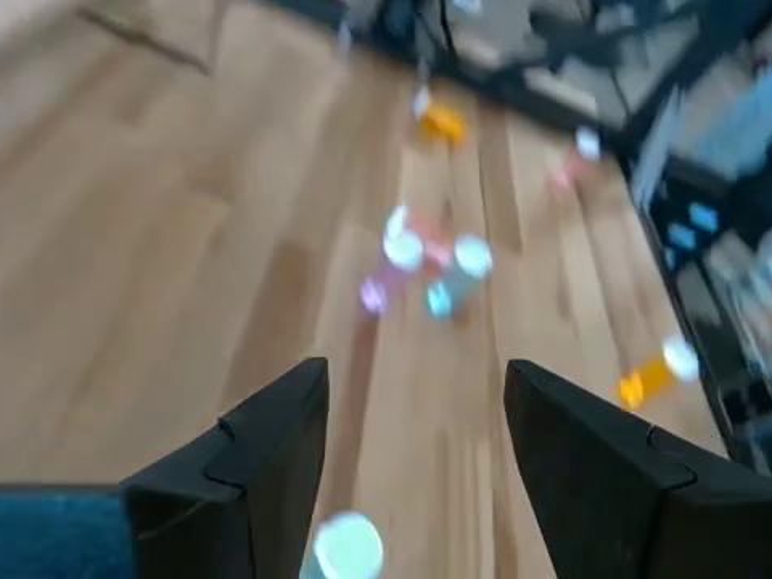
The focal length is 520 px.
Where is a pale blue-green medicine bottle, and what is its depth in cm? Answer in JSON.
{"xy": [449, 290], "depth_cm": 38.5}
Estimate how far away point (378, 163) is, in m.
0.503
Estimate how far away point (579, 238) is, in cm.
56.2
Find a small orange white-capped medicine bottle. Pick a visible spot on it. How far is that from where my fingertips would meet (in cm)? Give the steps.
Where the fingertips would meet: pixel (427, 385), depth ≈ 11.0 cm
Small orange white-capped medicine bottle: pixel (671, 369), depth ≈ 38.7 cm
Forward = object depth - fingertip depth = 38.7 - 11.0 = 27.7 cm
Right of the fingertips ≈ 20.8 cm
Down from the fingertips ≈ 3.7 cm
Total distance = √(forward² + right² + down²) = √(27.7² + 20.8² + 3.7²) = 34.8 cm
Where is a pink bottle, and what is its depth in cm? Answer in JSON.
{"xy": [385, 282], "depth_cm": 36.5}
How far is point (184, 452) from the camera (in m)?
0.065
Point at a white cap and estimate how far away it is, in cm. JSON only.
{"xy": [475, 259], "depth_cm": 35.6}
